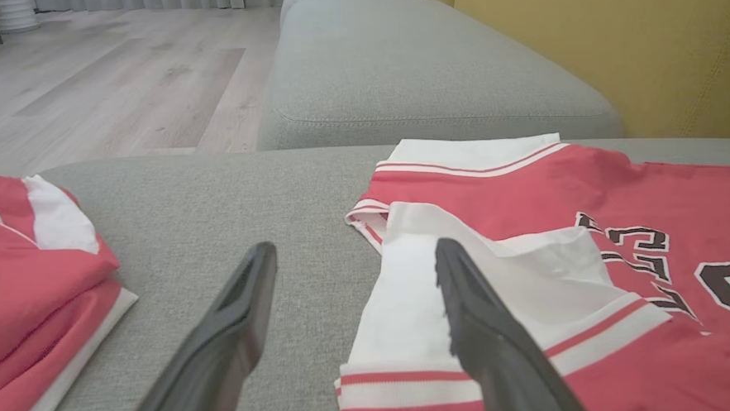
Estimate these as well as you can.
In this picture, how far from the camera is pixel (222,230)?

275 millimeters

From the camera, how far is pixel (54,250)?

214 millimeters

Say the depth of pixel (54,67).

1886 millimeters

Can you tell how far pixel (227,28) is from the camera?

2652 millimeters

Okay, pixel (558,51) versus pixel (656,63): which one's closer to the camera?

Pixel (656,63)

Is the separation between pixel (682,44) and the camera under 300 millimeters?

No

Length of the straight line joining pixel (54,67) and pixel (222,230)?

2244 millimeters

